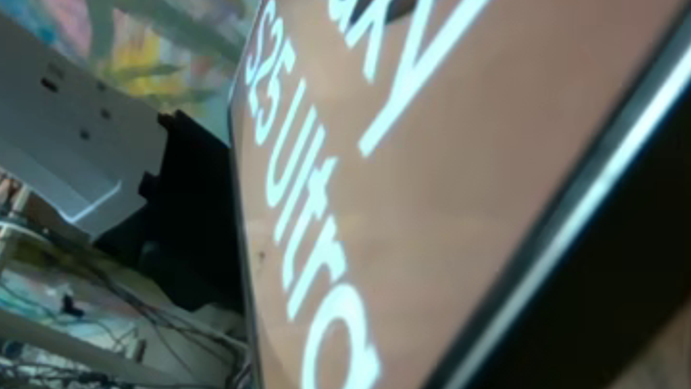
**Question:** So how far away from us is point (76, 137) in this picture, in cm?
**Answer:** 29.7 centimetres

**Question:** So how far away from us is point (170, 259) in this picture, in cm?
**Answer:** 34.3 centimetres

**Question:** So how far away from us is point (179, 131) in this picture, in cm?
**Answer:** 34.5 centimetres

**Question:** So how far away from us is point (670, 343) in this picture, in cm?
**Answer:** 25.8 centimetres

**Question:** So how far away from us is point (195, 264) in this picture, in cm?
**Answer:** 35.0 centimetres

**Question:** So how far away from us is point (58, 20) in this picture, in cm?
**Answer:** 109.9 centimetres

